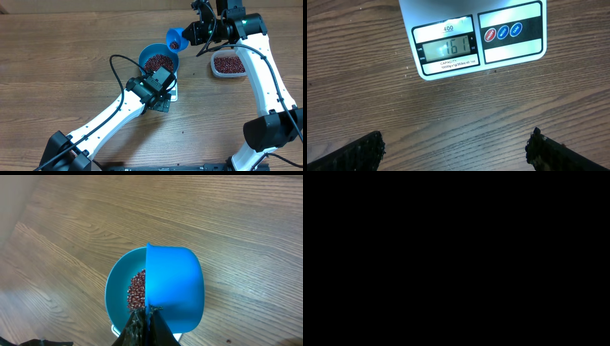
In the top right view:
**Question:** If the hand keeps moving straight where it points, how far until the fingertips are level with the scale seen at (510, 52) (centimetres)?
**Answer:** 10.4

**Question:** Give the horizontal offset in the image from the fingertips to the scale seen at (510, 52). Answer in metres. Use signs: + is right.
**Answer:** 0.060

